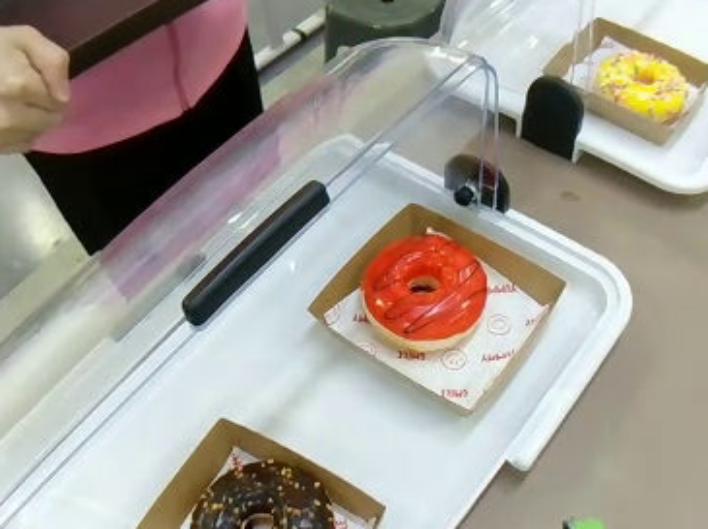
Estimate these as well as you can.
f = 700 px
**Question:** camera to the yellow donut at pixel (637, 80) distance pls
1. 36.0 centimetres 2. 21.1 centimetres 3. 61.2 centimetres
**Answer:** 3. 61.2 centimetres

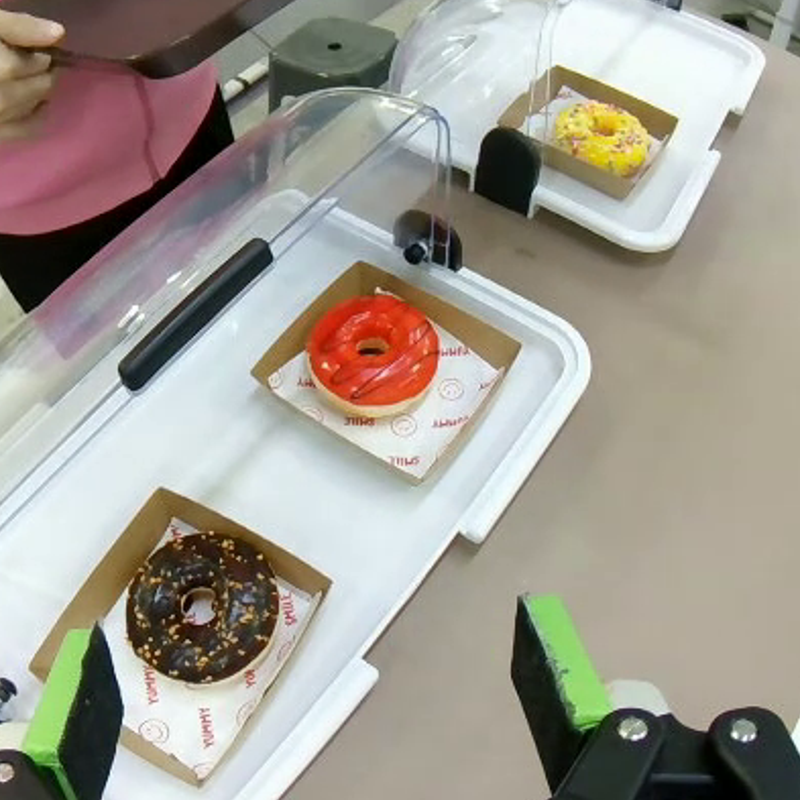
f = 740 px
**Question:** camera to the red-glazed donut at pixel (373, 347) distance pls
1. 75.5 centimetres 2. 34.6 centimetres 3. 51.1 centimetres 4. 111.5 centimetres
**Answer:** 3. 51.1 centimetres

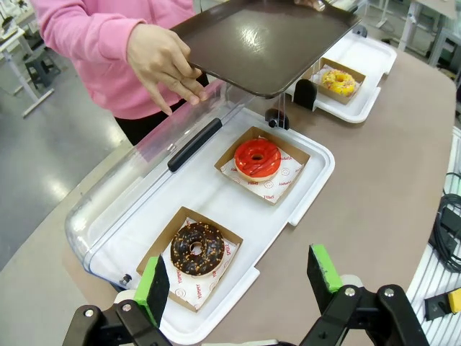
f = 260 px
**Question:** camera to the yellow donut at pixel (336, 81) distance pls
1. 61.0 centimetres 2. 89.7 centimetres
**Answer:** 1. 61.0 centimetres

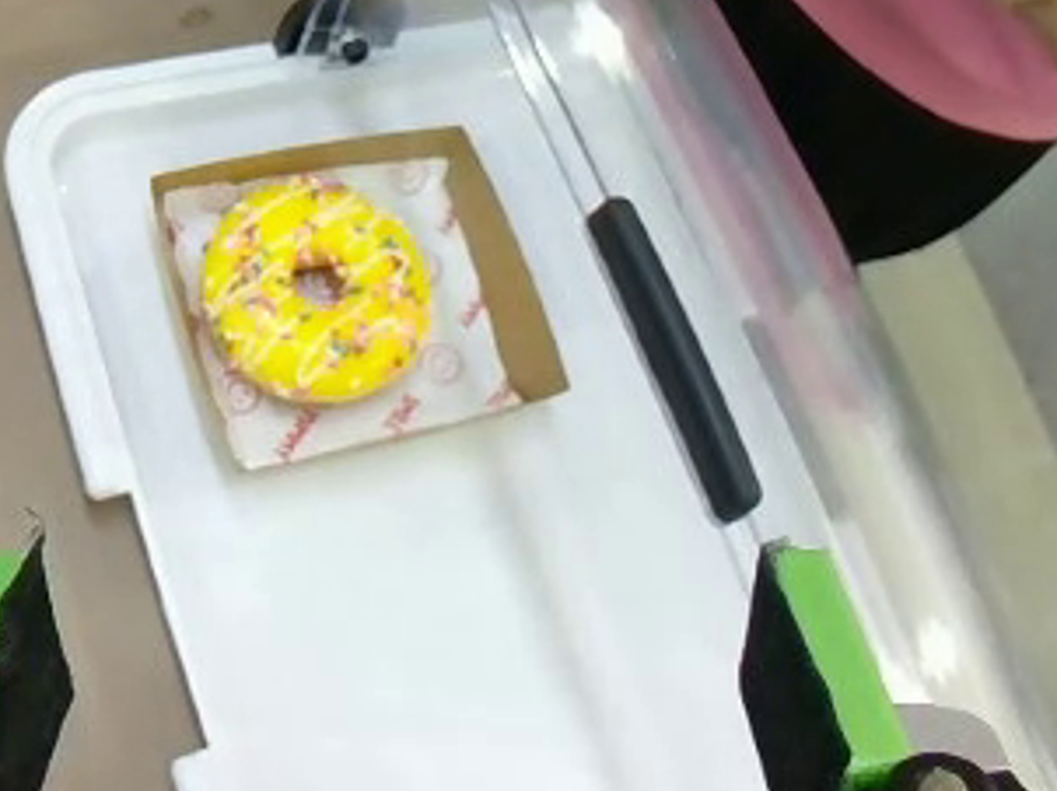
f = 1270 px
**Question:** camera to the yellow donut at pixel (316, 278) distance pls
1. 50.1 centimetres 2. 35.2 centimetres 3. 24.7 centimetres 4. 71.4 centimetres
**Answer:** 1. 50.1 centimetres

